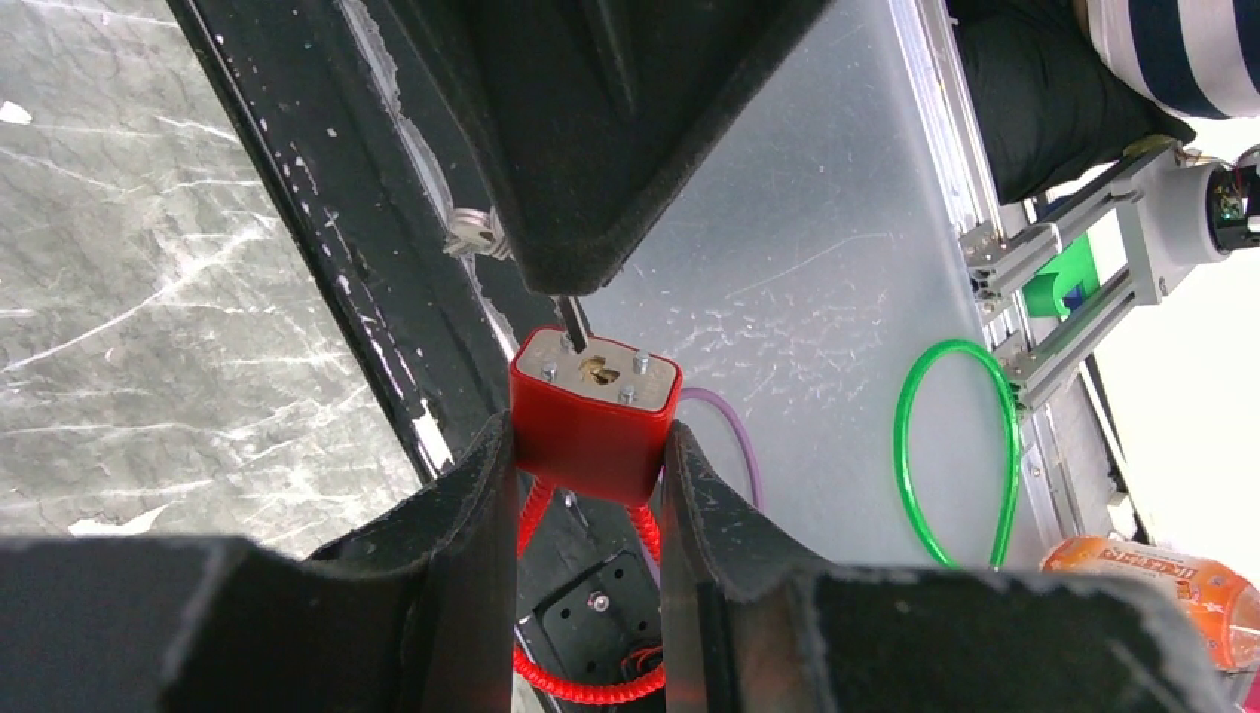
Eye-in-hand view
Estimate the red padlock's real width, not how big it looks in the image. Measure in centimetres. I'd estimate 3.2 centimetres.
